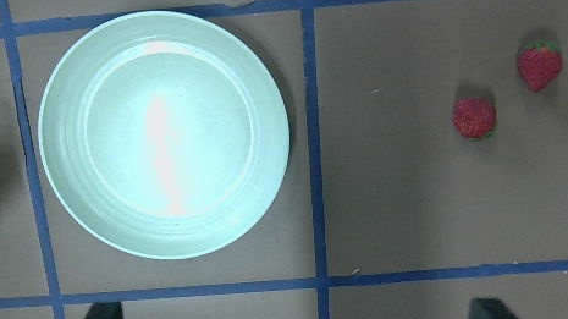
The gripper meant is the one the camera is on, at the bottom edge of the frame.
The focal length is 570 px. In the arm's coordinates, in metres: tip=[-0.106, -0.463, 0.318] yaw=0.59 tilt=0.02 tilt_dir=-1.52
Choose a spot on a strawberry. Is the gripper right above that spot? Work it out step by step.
Strawberry: pixel (539, 61)
Going straight down, the gripper lands at: (282, 136)
Offset right in the picture ≈ 0.190 m
Offset up in the picture ≈ 0.055 m
Picture right, in the arm's axes = (cos(yaw), sin(yaw)) = (cos(0.59), sin(0.59)) = (0.831, 0.556)
Picture up, in the arm's axes = (-sin(yaw), cos(yaw)) = (-0.556, 0.831)
Move = offset right × picture right + offset up × picture up = 0.190 × (0.831, 0.556) + 0.055 × (-0.556, 0.831) = (0.127, 0.151) m
New position = tip + move = (-0.106, -0.463) + (0.127, 0.151) = (0.021, -0.312) m
Length of the move = √(0.127² + 0.151²) = 0.197 m
Lined up (within 0.02 m)? 0.197 ≥ 0.02, so no
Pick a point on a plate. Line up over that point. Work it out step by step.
Plate: pixel (164, 135)
Going straight down, the gripper lands at: (282, 136)
Offset right in the picture ≈ -0.096 m
Offset up in the picture ≈ 0.000 m
Picture right, in the arm's axes = (cos(yaw), sin(yaw)) = (cos(0.59), sin(0.59)) = (0.831, 0.556)
Picture up, in the arm's axes = (-sin(yaw), cos(yaw)) = (-0.556, 0.831)
Move = offset right × picture right + offset up × picture up = -0.096 × (0.831, 0.556) + 0.000 × (-0.556, 0.831) = (-0.080, -0.053) m
New position = tip + move = (-0.106, -0.463) + (-0.080, -0.053) = (-0.186, -0.516) m
Length of the move = √((-0.080)² + (-0.053)²) = 0.096 m
Already lined up (within 0.02 m)? 0.096 ≥ 0.02, so no
